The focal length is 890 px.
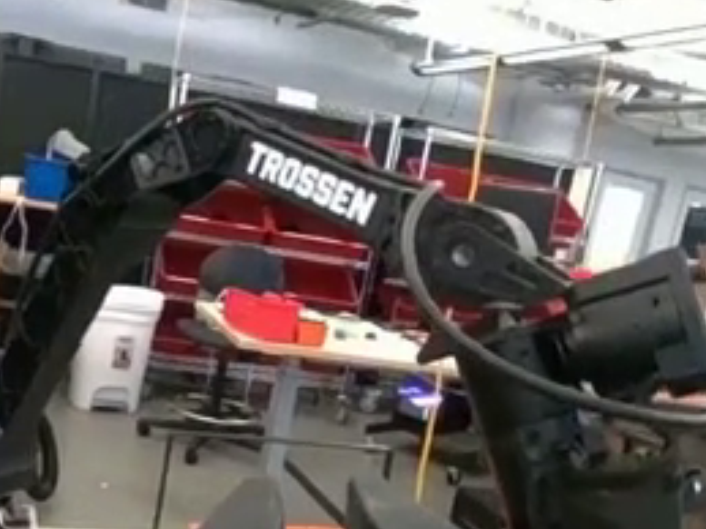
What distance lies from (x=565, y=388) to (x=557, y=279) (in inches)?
2.31

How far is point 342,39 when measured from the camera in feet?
16.475

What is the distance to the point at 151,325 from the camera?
3.452 meters

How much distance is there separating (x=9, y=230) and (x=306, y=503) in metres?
1.674

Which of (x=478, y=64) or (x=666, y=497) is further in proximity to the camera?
(x=478, y=64)

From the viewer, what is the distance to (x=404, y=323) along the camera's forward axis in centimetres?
378.8

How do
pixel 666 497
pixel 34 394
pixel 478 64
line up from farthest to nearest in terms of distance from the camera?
pixel 478 64, pixel 34 394, pixel 666 497

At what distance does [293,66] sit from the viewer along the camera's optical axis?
4.962 metres

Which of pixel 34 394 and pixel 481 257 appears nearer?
pixel 481 257

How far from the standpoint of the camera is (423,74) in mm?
5133

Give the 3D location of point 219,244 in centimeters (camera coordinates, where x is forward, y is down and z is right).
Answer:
(365.7, -8.2, -56.2)

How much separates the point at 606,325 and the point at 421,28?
15.593ft

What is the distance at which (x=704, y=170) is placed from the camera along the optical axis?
5.334 meters

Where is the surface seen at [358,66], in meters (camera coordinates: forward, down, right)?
(5.059, -1.078, 0.006)

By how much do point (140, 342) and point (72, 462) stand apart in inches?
25.18

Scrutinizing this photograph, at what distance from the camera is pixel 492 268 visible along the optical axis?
0.500 m

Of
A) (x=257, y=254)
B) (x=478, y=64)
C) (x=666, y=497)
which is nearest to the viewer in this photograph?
(x=666, y=497)

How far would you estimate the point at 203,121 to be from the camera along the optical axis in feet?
1.898

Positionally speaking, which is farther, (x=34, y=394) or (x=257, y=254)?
(x=257, y=254)

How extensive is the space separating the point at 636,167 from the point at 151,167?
496.6cm

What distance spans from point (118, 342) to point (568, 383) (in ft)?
10.208

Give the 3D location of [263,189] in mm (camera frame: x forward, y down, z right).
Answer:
(560, -46, -58)

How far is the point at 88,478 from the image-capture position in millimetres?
2854
